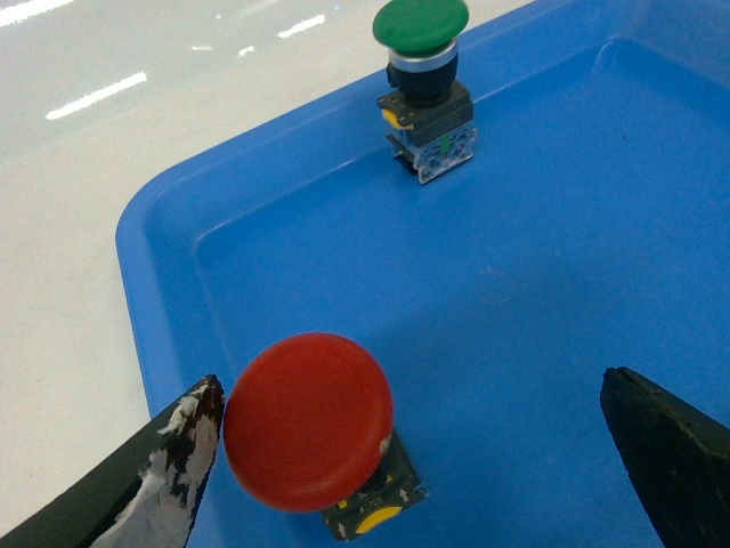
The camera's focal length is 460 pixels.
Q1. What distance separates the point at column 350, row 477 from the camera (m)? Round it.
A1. The camera is 0.09 m from the point at column 350, row 477.

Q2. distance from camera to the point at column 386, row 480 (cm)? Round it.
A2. Roughly 12 cm from the viewpoint.

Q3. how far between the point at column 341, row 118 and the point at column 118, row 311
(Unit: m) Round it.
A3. About 0.15 m apart.

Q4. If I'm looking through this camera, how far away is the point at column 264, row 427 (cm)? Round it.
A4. Close to 10 cm.

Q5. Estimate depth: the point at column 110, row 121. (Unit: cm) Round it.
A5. It's 32 cm away.

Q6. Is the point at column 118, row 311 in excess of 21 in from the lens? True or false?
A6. false

